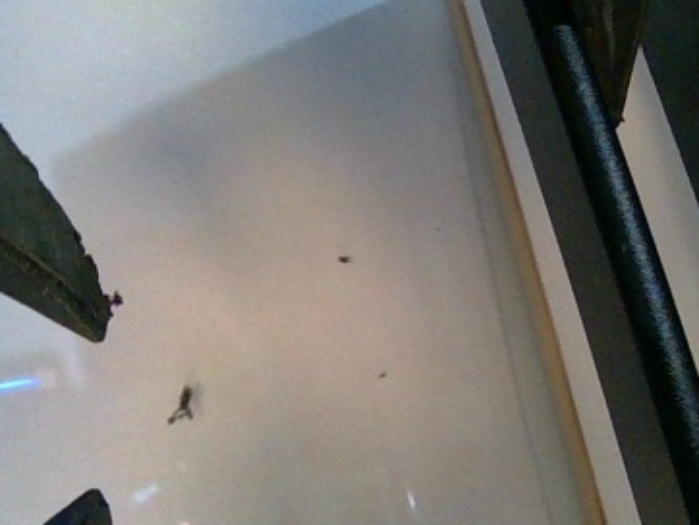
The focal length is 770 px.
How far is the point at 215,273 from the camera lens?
26.9 cm

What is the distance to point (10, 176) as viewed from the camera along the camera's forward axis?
101mm

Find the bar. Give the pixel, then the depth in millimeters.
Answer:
[653, 323], 90 millimeters

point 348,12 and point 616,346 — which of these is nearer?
point 616,346

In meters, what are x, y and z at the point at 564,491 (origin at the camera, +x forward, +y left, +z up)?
(0.257, -0.074, -0.079)

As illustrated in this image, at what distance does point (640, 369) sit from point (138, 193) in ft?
0.715

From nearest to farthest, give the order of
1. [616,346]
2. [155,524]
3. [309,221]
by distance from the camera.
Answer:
[616,346]
[155,524]
[309,221]

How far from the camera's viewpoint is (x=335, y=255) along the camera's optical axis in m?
0.277

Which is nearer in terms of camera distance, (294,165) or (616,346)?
(616,346)

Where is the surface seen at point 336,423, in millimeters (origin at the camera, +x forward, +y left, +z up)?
(256, 4, -55)

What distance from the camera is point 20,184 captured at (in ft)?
0.338

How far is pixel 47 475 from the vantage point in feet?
0.781

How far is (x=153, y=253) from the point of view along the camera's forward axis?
269 millimetres

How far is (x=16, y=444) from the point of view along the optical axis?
0.787 feet

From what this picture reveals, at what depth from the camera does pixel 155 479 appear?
24.3 centimetres

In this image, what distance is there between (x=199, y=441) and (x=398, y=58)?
0.164 meters

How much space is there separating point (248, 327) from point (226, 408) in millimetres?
29

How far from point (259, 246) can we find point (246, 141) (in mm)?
41
